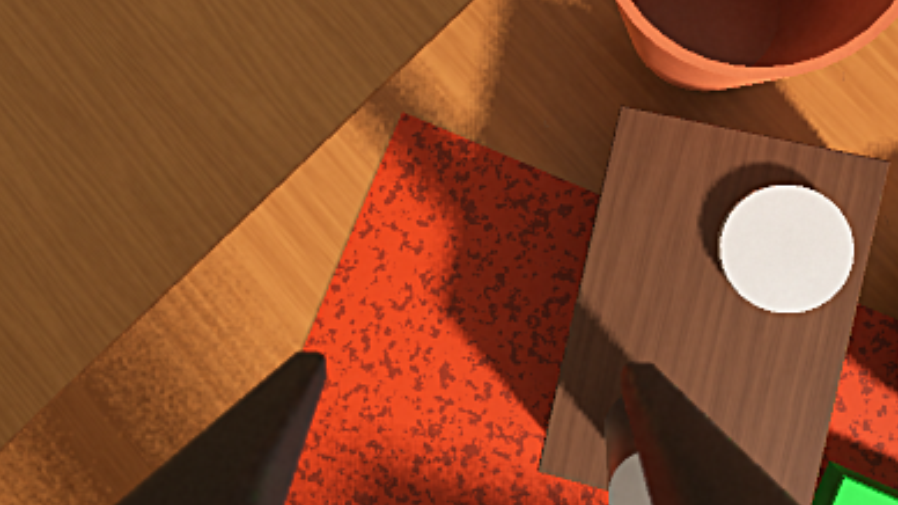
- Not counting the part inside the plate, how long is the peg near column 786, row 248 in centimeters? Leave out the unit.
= 0.7
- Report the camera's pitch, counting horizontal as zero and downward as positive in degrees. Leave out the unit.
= 80
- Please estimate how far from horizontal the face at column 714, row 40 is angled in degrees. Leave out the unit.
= 0
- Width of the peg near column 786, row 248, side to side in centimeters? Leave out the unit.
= 4.1
